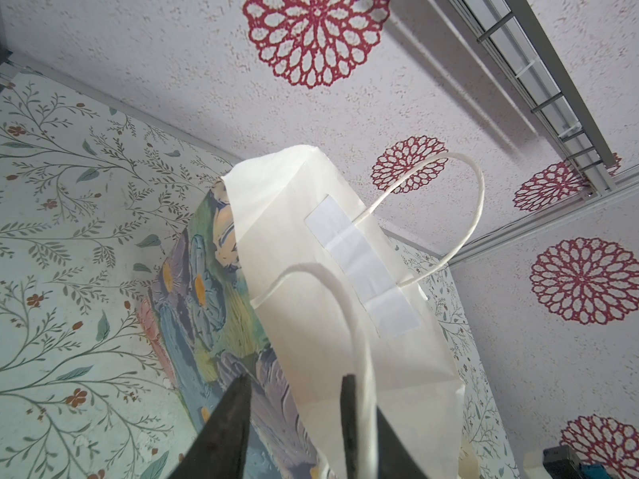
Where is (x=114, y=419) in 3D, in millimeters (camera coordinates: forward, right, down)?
(264, -215, 177)

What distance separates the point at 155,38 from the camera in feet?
1.237

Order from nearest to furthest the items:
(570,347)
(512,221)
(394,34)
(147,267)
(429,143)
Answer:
(147,267)
(394,34)
(429,143)
(570,347)
(512,221)

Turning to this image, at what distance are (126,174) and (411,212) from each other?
68.4cm

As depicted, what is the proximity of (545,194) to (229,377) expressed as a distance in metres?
0.922

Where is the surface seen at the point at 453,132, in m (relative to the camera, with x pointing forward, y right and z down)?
(0.571, 0.271, -0.206)

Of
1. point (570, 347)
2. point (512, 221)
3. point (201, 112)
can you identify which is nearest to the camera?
point (201, 112)

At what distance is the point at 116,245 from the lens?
1.091ft

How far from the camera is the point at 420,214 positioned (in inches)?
31.40

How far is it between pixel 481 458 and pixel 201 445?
784 mm

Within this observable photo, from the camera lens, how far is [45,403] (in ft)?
0.778

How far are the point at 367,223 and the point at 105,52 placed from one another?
0.472 metres

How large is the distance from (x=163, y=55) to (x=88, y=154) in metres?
0.183

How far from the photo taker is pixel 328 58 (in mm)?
430

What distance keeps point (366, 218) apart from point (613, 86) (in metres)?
0.584

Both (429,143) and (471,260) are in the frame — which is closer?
(429,143)

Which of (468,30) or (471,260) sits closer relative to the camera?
(468,30)

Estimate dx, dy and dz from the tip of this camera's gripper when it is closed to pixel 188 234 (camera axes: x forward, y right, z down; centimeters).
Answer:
(7.9, -7.9, -5.3)

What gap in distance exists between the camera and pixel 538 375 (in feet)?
2.502

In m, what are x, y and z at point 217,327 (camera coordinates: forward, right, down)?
(0.154, -0.061, 0.049)

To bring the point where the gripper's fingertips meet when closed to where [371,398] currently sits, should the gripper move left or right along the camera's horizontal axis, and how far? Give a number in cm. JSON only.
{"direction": "right", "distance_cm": 2.3}

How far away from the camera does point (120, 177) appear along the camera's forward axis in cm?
37.3

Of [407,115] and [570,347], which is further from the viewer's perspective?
[570,347]

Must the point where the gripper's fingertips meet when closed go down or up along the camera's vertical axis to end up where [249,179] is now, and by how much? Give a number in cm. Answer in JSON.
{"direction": "up", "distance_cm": 8.8}

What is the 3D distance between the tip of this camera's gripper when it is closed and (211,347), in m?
0.093

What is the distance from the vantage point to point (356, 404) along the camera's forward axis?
0.077 metres

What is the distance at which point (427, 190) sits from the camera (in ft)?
2.337
